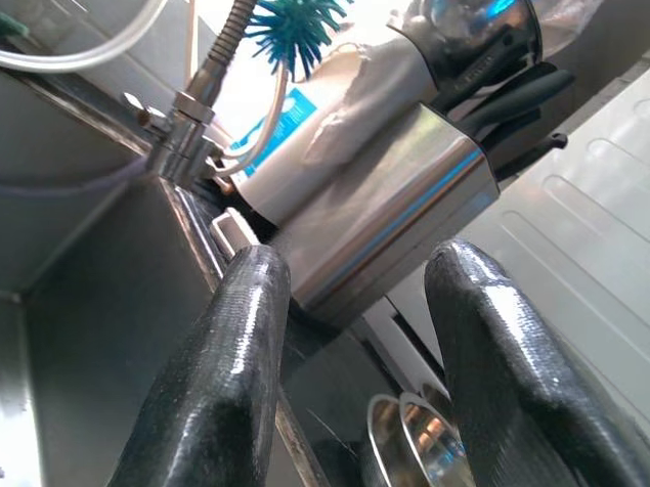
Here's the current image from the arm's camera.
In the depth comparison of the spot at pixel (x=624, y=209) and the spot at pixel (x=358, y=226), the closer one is the spot at pixel (x=358, y=226).
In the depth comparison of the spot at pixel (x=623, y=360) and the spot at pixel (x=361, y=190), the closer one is the spot at pixel (x=361, y=190).
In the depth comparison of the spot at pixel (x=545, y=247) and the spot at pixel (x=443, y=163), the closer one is the spot at pixel (x=443, y=163).
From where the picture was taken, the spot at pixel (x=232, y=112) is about 0.47 m away.
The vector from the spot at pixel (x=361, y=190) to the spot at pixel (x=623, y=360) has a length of 0.41 m.
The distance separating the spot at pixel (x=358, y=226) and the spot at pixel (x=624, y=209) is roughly 0.43 m.
